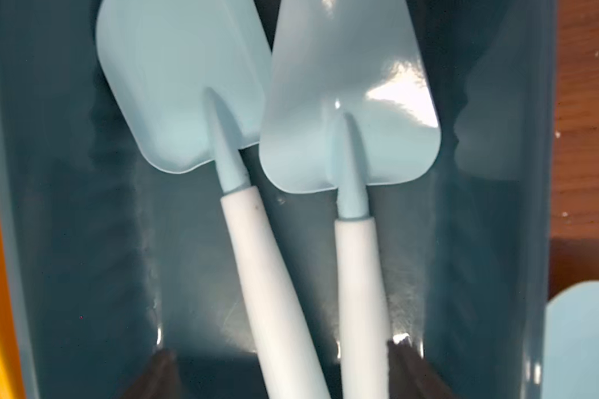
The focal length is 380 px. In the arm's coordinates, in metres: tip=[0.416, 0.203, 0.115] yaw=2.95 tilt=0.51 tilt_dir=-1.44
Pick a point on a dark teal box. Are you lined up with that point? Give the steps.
Dark teal box: at (37, 105)
Spot straight below the gripper: (302, 272)
Offset right in the image: about -0.093 m
Offset up in the image: about 0.068 m
Image right, in the arm's axes = (cos(yaw), sin(yaw)) = (cos(2.95), sin(2.95)) = (-0.982, 0.190)
Image up, in the arm's axes = (-sin(yaw), cos(yaw)) = (-0.190, -0.982)
Move = offset right * image right + offset up * image up = -0.093 * (-0.982, 0.190) + 0.068 * (-0.190, -0.982) = (0.078, -0.084) m
Goal = tip + move = (0.416, 0.203) + (0.078, -0.084) = (0.494, 0.119) m
Length of the move = sqrt(0.078^2 + (-0.084)^2) = 0.115 m
Lined up (within 0.02 m)? 0.115 >= 0.02, so no
